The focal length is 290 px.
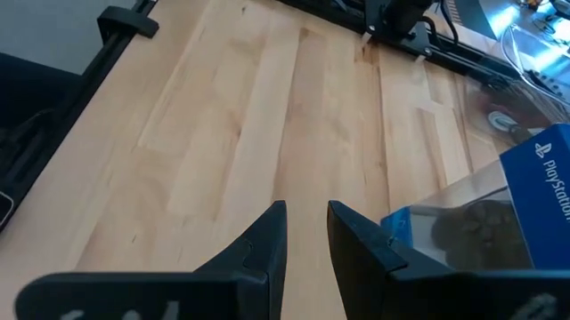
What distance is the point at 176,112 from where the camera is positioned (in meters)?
0.301

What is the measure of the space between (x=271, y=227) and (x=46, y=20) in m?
1.582

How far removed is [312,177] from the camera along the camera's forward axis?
12.36 inches

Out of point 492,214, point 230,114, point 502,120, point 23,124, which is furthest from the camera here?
point 502,120

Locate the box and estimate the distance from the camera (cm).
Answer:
(534, 204), 16.4 cm

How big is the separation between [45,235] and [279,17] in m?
0.392

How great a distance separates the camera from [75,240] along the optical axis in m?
0.217

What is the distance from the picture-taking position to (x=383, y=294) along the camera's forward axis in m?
0.064

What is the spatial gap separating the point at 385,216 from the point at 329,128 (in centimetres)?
12.2

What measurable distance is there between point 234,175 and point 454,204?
199 mm

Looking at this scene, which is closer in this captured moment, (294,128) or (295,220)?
(295,220)

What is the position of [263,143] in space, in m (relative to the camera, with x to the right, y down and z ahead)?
(-0.021, -0.020, 0.316)

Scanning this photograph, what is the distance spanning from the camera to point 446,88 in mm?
486

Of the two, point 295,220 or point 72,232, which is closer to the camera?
point 72,232

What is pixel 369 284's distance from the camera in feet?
0.234

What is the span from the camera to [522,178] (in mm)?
175

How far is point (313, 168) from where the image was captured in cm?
32.1

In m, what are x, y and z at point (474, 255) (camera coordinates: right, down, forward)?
(0.142, 0.070, 0.212)
